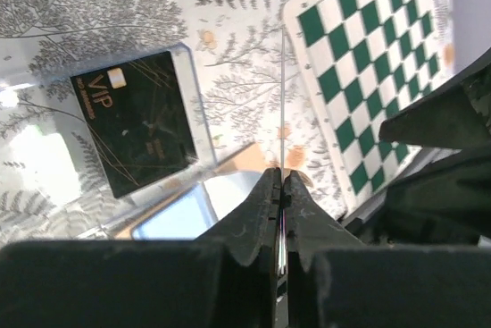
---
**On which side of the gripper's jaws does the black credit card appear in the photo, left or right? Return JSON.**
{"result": "left"}

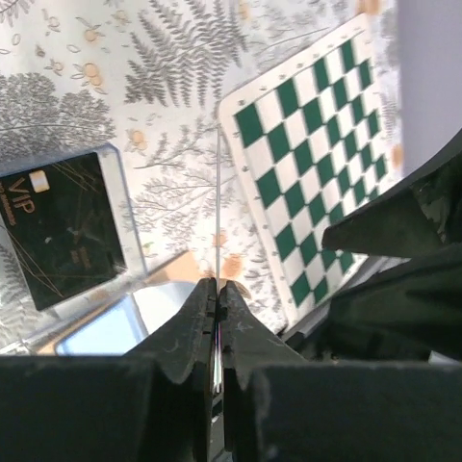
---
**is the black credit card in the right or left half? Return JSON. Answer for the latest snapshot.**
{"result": "left"}

